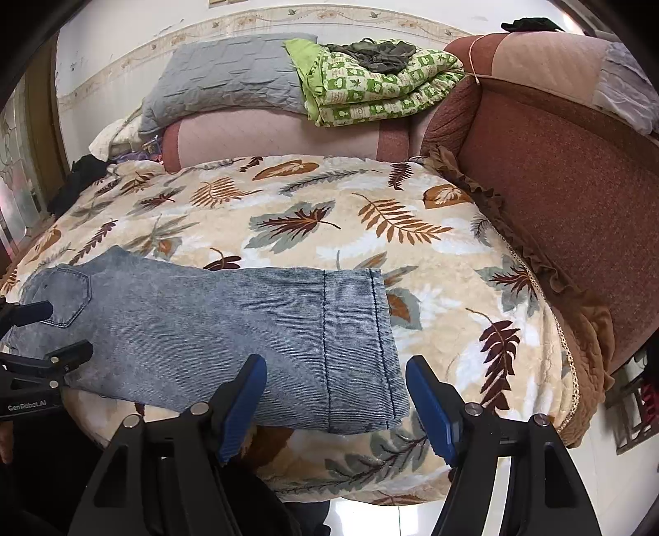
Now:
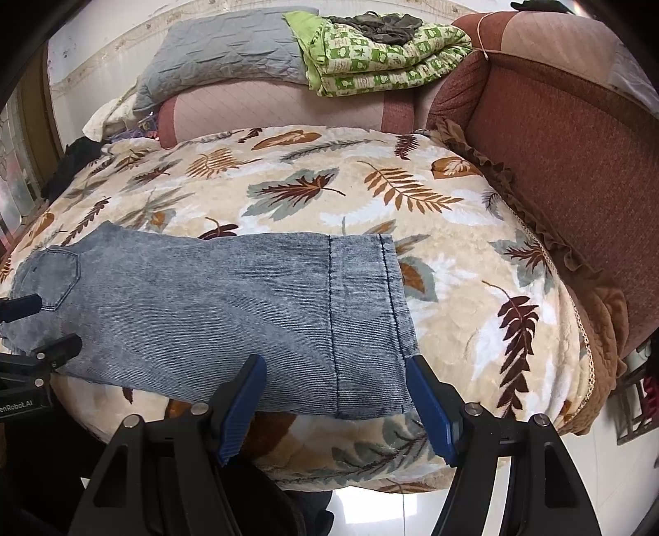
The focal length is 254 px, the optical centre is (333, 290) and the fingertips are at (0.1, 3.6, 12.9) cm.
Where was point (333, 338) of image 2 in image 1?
[326, 363]
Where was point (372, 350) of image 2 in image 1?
[360, 373]
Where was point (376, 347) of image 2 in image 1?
[363, 371]
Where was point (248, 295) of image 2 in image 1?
[251, 325]
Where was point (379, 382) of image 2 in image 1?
[366, 401]
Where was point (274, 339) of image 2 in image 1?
[274, 364]
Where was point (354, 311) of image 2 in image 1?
[344, 339]
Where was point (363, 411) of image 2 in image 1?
[352, 427]
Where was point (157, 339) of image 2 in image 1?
[169, 361]
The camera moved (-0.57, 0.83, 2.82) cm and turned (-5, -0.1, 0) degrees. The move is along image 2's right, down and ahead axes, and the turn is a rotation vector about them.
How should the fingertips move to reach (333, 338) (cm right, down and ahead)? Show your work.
In image 1: (326, 363)
Lens distortion: small
Without the rotation = (326, 363) rotated by (5, 0.1, 0) degrees = (327, 340)
Disparity in x = 327 − 333 = -6 px, too small to triangulate
Estimated depth ≈ 19.3 cm
Right of the camera = (x − centre x) × depth / focal length = (333 − 333) × 19.3 / 254 = 0.0 cm
Down from the camera = (y − centre y) × depth / focal length = (338 − 290) × 19.3 / 254 = 3.6 cm
Offset = (right, down, depth) − fingertips = (0.0, 3.6, 19.3) − (0.1, 3.6, 12.9) = (-0.1, 0.0, 6.4) cm
Would the fingertips close on that exact spot? no
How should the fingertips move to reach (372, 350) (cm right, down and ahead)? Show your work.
In image 1: (360, 373)
Lens distortion: small
Without the rotation = (360, 373) rotated by (5, 0.1, 0) degrees = (360, 349)
Disparity in x = 360 − 372 = -12 px
Pixels from centre = 360 − 333 = 27 px
Depth = (focal length × move right − pixels from centre × move ahead) / disparity = (254 × (-0.57) − 27 × 2.82) / (-12) = (-144.78 − 76.14) / (-12) = -220.92 / (-12) = 18.4 cm
Right of the camera = (x − centre x) × depth / focal length = (372 − 333) × 18.4 / 254 = 2.8 cm
Down from the camera = (y − centre y) × depth / focal length = (350 − 290) × 18.4 / 254 = 4.3 cm
Offset = (right, down, depth) − fingertips = (2.8, 4.3, 18.4) − (0.1, 3.6, 12.9) = (2.7, 0.7, 5.5) cm
Would the fingertips close on that exact spot? no
